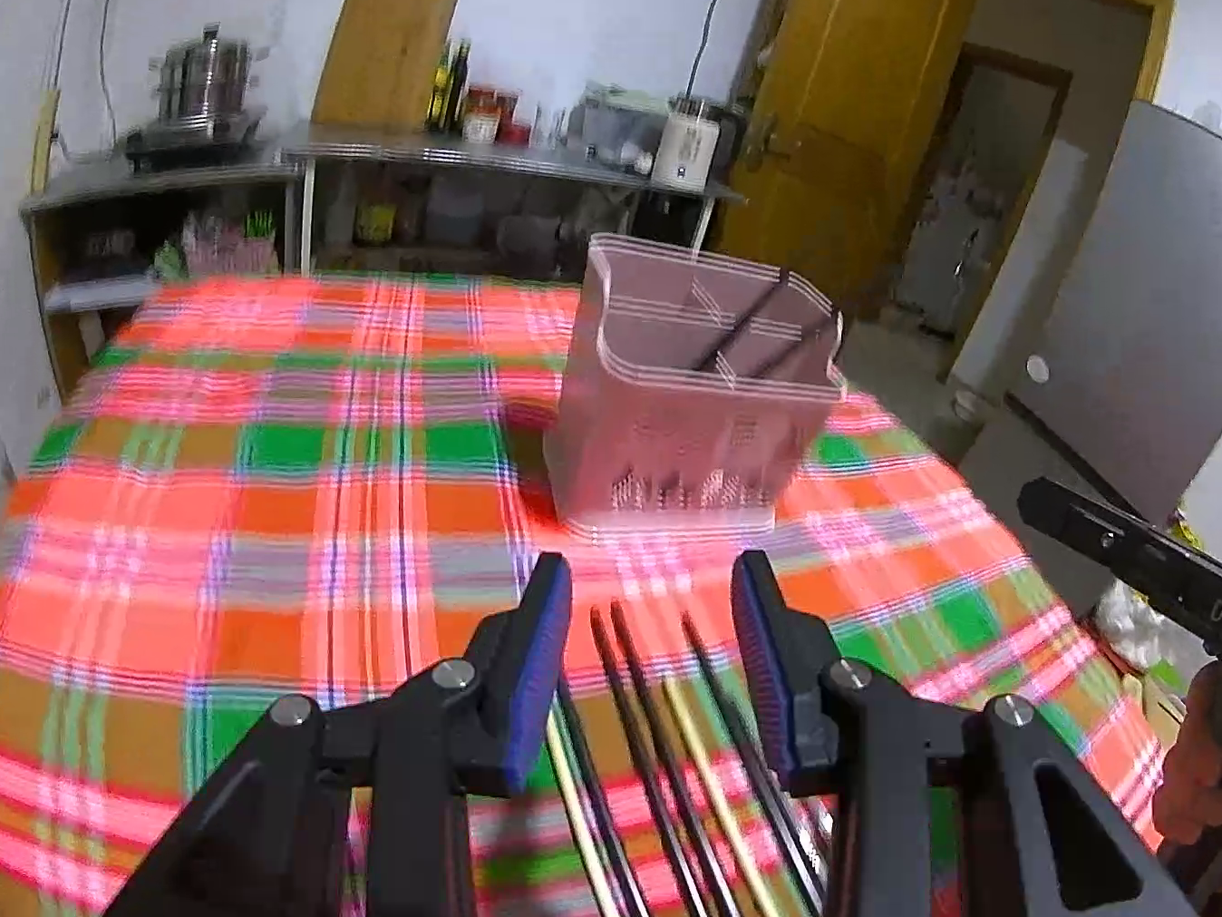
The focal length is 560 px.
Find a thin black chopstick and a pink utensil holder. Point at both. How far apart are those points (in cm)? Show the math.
Thin black chopstick: pixel (689, 816), depth: about 18.9 cm
Pink utensil holder: pixel (658, 440), depth: about 28.5 cm
Difference across the image: about 15.4 cm
Depth difference = 28.5 - 18.9 = 9.6 cm
Distance = sqrt(difference across the image^2 + depth difference^2) = sqrt(15.4^2 + 9.6^2) = 18.1 cm
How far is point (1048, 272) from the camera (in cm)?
222.5
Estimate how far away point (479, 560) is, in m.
0.270
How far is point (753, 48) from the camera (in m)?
1.589
